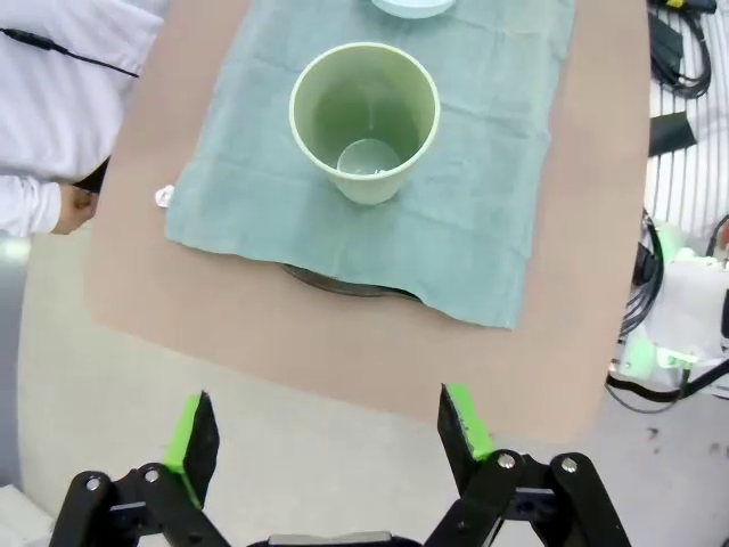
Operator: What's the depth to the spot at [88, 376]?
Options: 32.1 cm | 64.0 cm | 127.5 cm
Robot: 127.5 cm
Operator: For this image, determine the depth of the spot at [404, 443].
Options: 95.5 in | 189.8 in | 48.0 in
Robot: 48.0 in
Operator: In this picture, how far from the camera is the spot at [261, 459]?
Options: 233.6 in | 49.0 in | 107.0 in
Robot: 49.0 in
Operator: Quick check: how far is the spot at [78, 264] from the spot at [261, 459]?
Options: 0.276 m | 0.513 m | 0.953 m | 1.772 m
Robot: 0.953 m
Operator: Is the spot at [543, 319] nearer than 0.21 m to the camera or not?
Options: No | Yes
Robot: No
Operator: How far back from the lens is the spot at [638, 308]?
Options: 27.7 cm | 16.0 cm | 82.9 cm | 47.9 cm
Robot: 47.9 cm
